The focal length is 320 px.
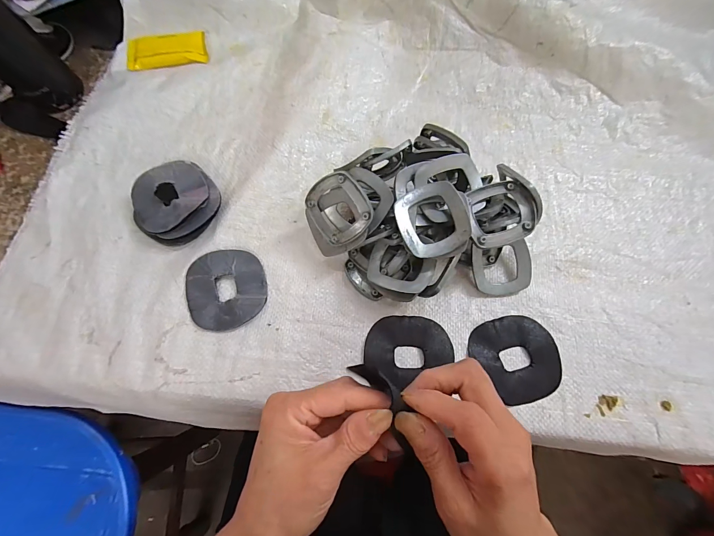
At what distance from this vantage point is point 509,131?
39.5 centimetres

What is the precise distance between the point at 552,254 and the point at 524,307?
0.066 m

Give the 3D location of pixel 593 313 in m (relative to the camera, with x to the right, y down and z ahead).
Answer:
(0.232, 0.045, 0.323)

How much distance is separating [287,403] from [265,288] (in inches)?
6.10

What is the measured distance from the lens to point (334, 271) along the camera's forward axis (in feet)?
1.098

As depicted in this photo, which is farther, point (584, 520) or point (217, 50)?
point (584, 520)

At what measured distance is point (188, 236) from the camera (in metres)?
0.332

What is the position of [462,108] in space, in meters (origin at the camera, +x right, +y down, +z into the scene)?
(0.130, -0.198, 0.406)

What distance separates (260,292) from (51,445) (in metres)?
0.468

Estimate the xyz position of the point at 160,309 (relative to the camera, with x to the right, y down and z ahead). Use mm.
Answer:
(-193, 41, 316)

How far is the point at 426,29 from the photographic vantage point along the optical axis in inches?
16.70

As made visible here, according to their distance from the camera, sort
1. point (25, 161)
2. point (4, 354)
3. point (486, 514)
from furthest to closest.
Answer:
1. point (25, 161)
2. point (4, 354)
3. point (486, 514)

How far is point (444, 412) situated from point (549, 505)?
40.28 inches

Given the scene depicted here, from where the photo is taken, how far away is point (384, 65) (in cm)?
42.0

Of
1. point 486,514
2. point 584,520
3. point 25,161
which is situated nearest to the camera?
point 486,514

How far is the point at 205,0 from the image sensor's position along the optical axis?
0.424 m

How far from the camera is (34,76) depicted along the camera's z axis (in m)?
0.364

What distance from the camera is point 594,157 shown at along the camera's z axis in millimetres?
385

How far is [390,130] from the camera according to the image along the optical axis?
400 millimetres

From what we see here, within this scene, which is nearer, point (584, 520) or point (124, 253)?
point (124, 253)

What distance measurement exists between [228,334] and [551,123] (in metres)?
0.441

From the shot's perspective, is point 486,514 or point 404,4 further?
point 404,4

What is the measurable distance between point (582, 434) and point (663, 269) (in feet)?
0.624
